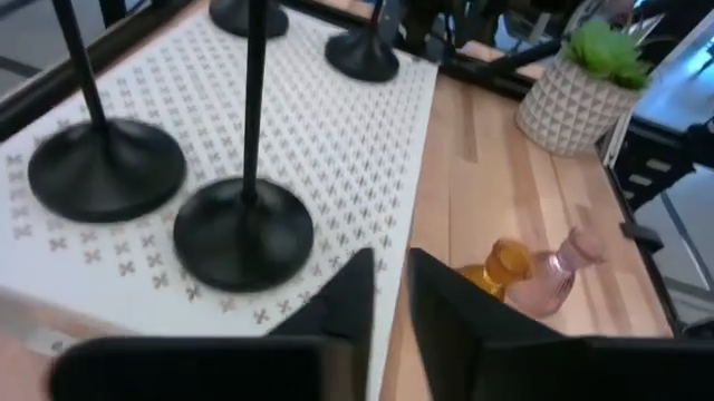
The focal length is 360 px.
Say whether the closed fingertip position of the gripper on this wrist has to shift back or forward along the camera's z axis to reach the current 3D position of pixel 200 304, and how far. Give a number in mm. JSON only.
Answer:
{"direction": "forward", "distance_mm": 53}

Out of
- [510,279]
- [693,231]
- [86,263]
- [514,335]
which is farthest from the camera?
[693,231]

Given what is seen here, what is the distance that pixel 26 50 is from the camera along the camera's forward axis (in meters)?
1.67

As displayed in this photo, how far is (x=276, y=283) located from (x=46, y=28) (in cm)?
242.8

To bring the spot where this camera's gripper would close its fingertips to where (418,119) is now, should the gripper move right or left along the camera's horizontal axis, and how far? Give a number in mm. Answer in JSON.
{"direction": "right", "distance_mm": 40}

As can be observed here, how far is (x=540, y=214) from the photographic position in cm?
50.4

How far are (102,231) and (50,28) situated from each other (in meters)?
2.37

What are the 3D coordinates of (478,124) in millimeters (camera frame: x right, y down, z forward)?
(201, -138, 612)

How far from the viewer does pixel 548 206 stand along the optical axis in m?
0.52

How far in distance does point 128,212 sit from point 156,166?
3.0 cm

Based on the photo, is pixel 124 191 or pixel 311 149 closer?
pixel 124 191

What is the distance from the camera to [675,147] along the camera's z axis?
714 millimetres

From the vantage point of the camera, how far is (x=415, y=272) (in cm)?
9.1

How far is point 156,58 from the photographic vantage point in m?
0.28

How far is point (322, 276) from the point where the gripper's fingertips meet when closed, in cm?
8.8

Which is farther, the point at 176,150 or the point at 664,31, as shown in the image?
the point at 664,31

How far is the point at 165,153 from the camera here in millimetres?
201

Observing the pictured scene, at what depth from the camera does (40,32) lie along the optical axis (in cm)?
177.2

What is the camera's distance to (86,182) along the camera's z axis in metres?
0.17

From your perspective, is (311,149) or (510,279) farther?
(510,279)

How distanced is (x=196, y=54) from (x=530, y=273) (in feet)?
1.09

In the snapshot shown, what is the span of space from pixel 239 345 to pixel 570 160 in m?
0.70

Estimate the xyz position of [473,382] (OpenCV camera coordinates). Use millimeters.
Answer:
(19, 30, 60)

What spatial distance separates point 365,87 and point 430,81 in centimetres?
6.8

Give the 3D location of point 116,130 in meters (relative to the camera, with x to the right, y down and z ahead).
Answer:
(-0.131, -0.040, 0.193)

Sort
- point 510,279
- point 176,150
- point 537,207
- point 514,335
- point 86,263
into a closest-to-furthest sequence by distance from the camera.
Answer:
point 514,335
point 86,263
point 176,150
point 510,279
point 537,207

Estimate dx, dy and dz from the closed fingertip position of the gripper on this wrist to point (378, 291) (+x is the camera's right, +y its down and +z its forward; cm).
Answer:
(0.0, 2.6, 8.1)
